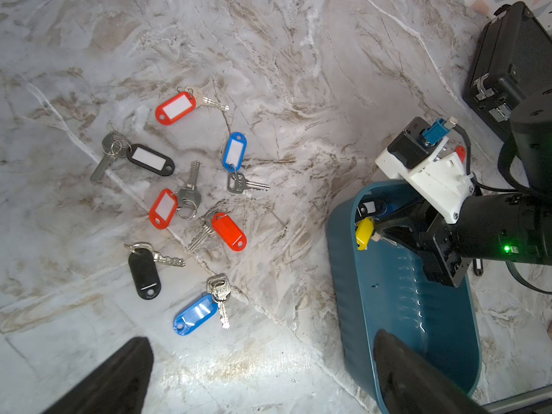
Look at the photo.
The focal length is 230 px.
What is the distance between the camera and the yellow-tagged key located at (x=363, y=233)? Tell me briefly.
31.0 cm, roughly.
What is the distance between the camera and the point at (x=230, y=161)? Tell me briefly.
27.3 cm, roughly.
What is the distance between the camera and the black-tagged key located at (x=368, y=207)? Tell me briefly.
32.5 cm, roughly.
